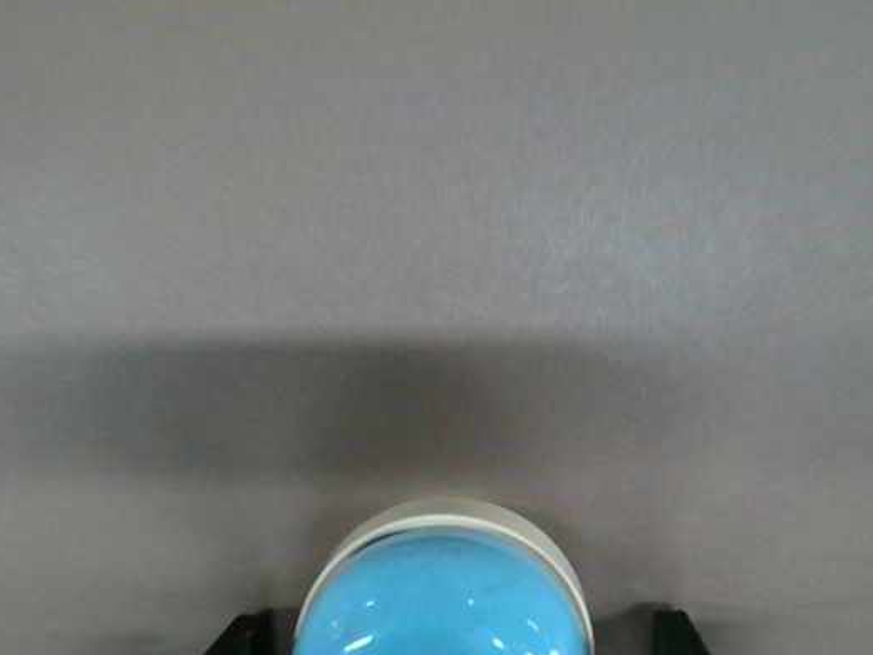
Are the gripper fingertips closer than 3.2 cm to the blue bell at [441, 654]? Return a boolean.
false
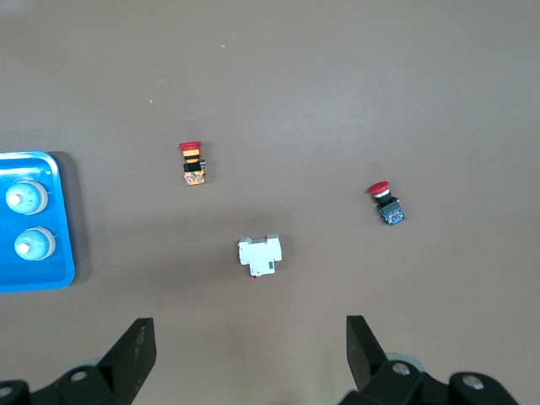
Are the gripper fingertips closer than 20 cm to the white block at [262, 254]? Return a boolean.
false
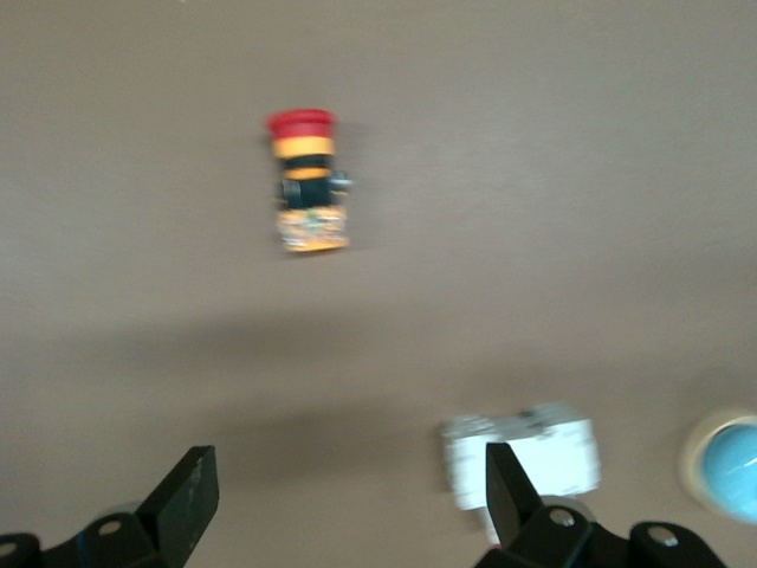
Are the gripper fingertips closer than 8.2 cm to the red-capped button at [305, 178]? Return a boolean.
false
